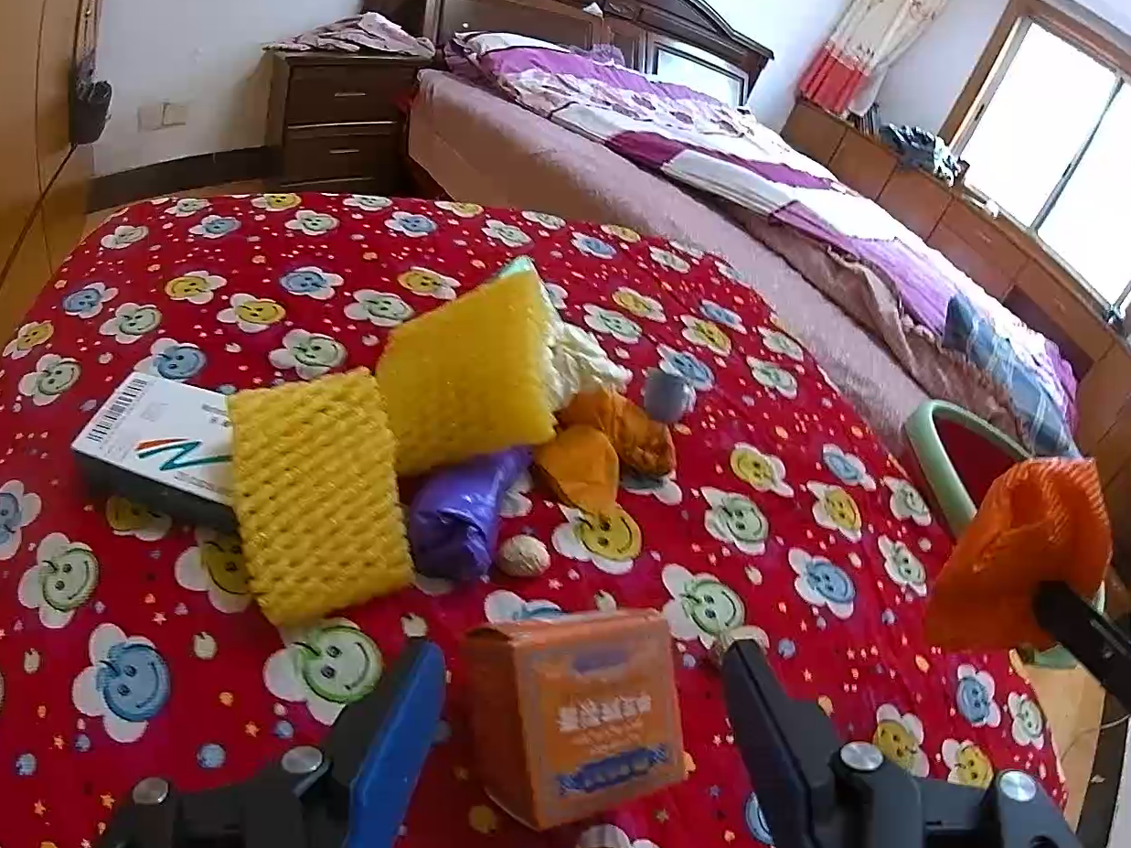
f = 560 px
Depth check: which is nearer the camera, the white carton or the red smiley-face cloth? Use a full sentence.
Of the white carton and the red smiley-face cloth, the camera is closer to the red smiley-face cloth.
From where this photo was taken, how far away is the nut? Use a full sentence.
The camera sees the nut at a depth of 7.9 inches.
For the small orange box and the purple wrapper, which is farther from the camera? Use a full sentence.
Of the small orange box and the purple wrapper, the more remote from the camera is the purple wrapper.
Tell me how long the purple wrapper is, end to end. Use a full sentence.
From one end to the other, the purple wrapper is roughly 1.8 inches.
